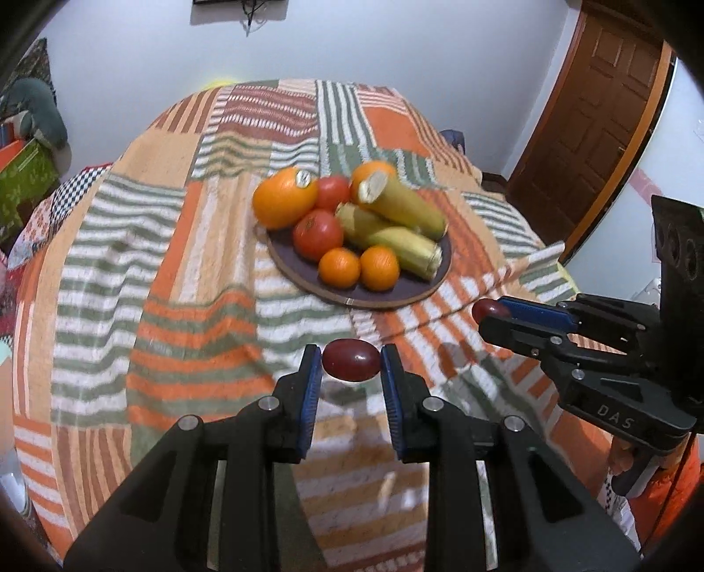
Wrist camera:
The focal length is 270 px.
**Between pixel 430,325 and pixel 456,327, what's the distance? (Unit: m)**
0.024 metres.

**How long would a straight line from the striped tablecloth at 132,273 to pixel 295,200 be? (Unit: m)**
0.171 metres.

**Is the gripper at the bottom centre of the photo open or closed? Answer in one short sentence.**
The gripper is partly open, with its jaws held apart by a dark red oval object between their tips.

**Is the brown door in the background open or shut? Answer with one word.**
Shut

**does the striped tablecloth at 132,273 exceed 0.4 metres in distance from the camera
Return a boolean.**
False

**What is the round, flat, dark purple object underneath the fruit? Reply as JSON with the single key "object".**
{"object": "plate"}

